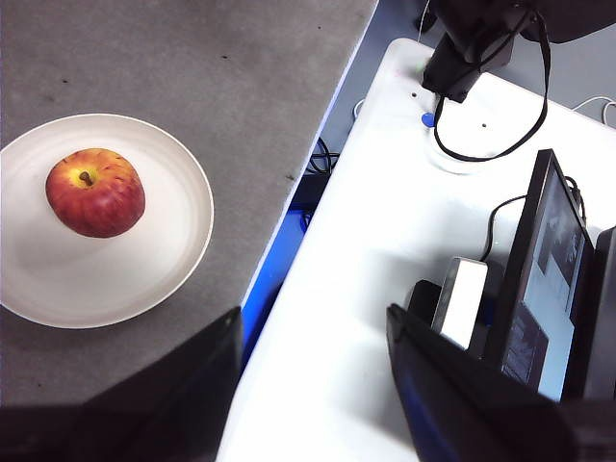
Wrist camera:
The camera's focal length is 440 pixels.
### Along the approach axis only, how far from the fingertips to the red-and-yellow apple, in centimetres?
To be level with the red-and-yellow apple, the gripper must still advance 23.2cm.

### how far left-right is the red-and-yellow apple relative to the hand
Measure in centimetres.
The off-center distance of the red-and-yellow apple from the gripper centerline is 17.9cm left.

